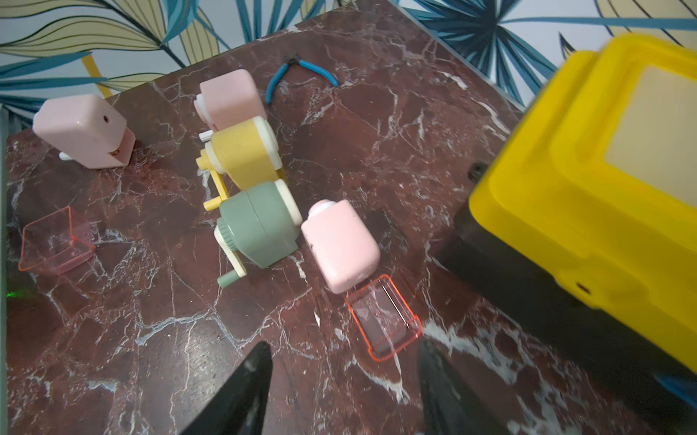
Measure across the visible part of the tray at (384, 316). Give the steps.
Physical size ≈ 5.8 cm
Edge pixels: (360, 331), (407, 304)
Apparent size = √((407 − 360)² + (331 − 304)²) = 54 px
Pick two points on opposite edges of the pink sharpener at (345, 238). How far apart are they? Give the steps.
Physical size ≈ 5.4 cm
Edge pixels: (313, 255), (367, 228)
Apparent size = √((367 − 313)² + (255 − 228)²) = 60 px
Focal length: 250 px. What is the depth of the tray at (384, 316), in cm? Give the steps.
Distance = focal length × physical size / apparent size = 250 × 5.8 / 54 = 26.9 cm
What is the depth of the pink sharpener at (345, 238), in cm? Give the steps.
Distance = focal length × physical size / apparent size = 250 × 5.4 / 60 = 22.5 cm
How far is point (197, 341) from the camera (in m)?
0.259
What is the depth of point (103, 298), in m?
0.279
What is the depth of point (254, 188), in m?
0.239
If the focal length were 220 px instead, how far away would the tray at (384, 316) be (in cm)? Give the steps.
Distance = focal length × physical size / apparent size = 220 × 5.8 / 54 = 23.6 cm
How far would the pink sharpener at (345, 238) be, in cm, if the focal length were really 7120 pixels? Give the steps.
Distance = focal length × physical size / apparent size = 7120 × 5.4 / 60 = 640.8 cm
